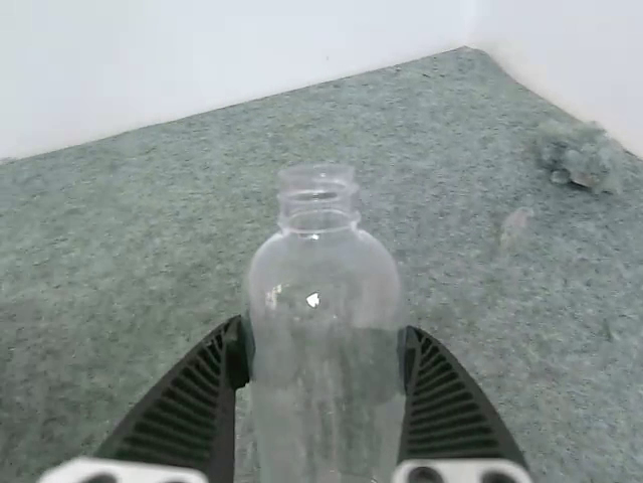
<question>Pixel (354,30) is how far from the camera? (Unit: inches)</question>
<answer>17.4 in</answer>
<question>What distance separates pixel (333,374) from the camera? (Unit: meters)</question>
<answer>0.127 m</answer>
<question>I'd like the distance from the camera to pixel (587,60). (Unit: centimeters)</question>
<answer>39.8 cm</answer>
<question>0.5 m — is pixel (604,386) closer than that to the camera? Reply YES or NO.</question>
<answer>YES</answer>
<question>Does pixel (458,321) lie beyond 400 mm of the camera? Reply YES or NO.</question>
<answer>NO</answer>
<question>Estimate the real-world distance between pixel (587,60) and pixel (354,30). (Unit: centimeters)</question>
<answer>21.2 cm</answer>
